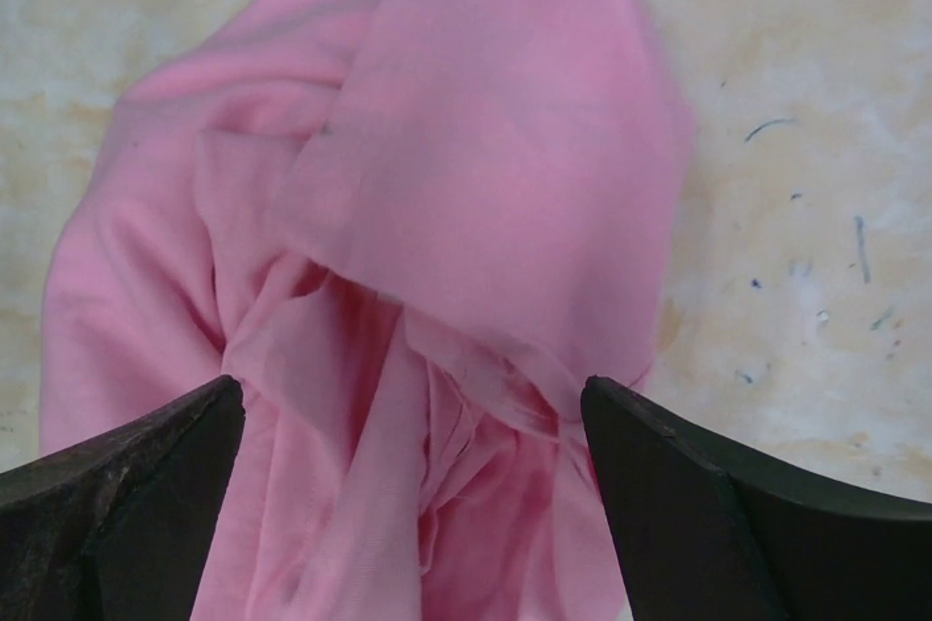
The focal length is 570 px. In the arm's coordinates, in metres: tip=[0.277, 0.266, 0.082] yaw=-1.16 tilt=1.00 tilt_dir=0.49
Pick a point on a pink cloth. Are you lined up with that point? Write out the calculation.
Pink cloth: at (399, 185)
Where the gripper would land, going straight down: (429, 385)
Gap right in the image: about -0.008 m
Gap up in the image: about 0.061 m
Image right, in the arm's axes = (cos(yaw), sin(yaw)) = (cos(-1.16), sin(-1.16)) = (0.399, -0.917)
Image up, in the arm's axes = (-sin(yaw), cos(yaw)) = (0.917, 0.399)
Move = gap right * image right + gap up * image up = -0.008 * (0.399, -0.917) + 0.061 * (0.917, 0.399) = (0.053, 0.032) m
New position = tip + move = (0.277, 0.266) + (0.053, 0.032) = (0.330, 0.298) m
Length of the move = sqrt(0.053^2 + 0.032^2) = 0.062 m
Lined up (within 0.02 m)? 0.062 >= 0.02, so no
